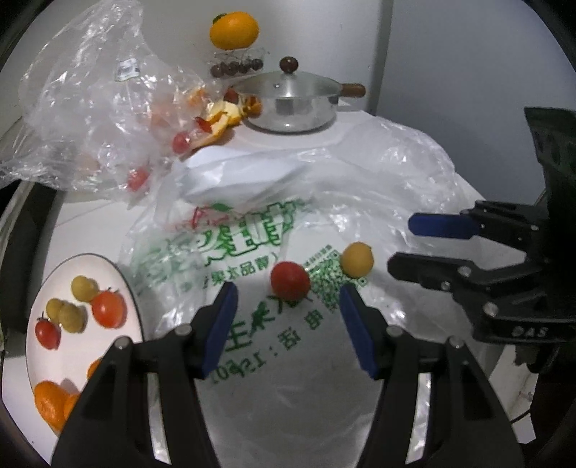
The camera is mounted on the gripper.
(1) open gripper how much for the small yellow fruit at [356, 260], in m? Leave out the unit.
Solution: 0.025
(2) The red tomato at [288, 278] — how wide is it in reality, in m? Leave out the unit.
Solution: 0.026
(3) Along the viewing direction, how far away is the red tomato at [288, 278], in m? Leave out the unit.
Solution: 0.140
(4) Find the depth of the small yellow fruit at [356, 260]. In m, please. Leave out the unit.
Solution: 0.149
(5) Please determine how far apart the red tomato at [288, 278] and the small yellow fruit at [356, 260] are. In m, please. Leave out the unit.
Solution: 0.050
